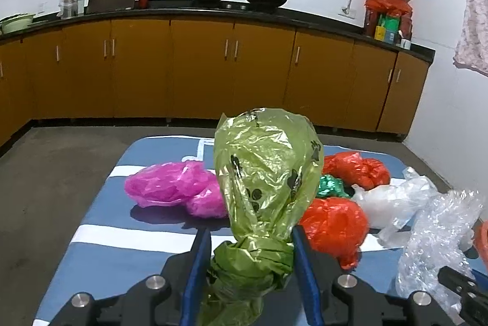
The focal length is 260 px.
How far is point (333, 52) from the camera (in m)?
1.493
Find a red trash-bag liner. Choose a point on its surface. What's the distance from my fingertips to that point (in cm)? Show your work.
Where the fingertips would meet: pixel (251, 238), depth ≈ 13.1 cm
Red trash-bag liner: pixel (349, 166), depth ≈ 35.8 cm
Ahead = object depth - fingertip depth = 35.8 - 13.1 = 22.7 cm
Right of the fingertips ≈ 14.3 cm
Down from the fingertips ≈ -4.1 cm
Straight-line distance = sqrt(ahead^2 + right^2 + down^2) = sqrt(22.7^2 + 14.3^2 + (-4.1)^2) = 27.1 cm
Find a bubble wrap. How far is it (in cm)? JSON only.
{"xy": [447, 217], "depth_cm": 22.5}
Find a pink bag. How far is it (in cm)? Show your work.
Position in the image: (172, 183)
Edge pixels: (174, 205), (182, 162)
Span in pixels = sqrt((182 - 174)^2 + (205 - 162)^2) = 44 px
True span ≈ 4.8 cm
Depth = focal length * true span / span in pixels = 260 * 4.8 / 44 = 28.4 cm
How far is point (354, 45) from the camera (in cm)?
147.5
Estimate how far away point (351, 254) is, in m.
0.241
